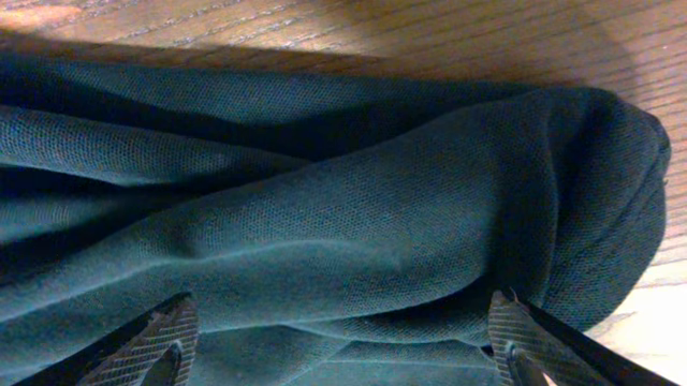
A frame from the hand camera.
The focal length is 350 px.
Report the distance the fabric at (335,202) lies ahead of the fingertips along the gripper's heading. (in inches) 0.8
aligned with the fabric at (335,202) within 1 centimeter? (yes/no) No
